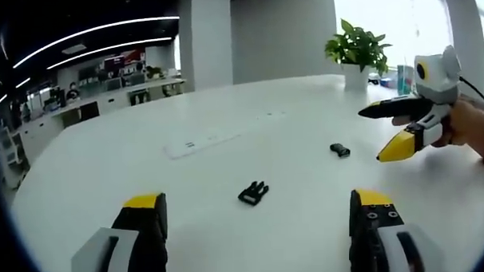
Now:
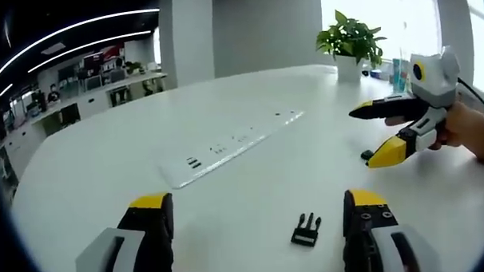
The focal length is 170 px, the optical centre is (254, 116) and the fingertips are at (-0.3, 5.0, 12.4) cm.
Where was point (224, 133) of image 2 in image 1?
[234, 133]
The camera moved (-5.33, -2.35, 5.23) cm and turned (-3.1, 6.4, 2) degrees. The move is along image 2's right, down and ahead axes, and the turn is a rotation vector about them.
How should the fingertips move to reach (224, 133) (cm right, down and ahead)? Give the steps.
Same point in image 1: (234, 133)
Lens distortion: small
Without the rotation = (234, 133) rotated by (3.1, -6.4, -2) degrees = (215, 125)
Shift in x = 215 − 224 = -9 px, too small to triangulate
Estimated depth ≈ 27.7 cm
Right of the camera = (x − centre x) × depth / focal length = (224 − 254) × 27.7 / 170 = -4.9 cm
Down from the camera = (y − centre y) × depth / focal length = (133 − 116) × 27.7 / 170 = 2.8 cm
From the fingertips = (right, down, depth) − fingertips = (-4.9, 2.8, 27.7) − (-0.3, 5.0, 12.4) = (-4.6, -2.2, 15.3) cm
Between the fingers? no
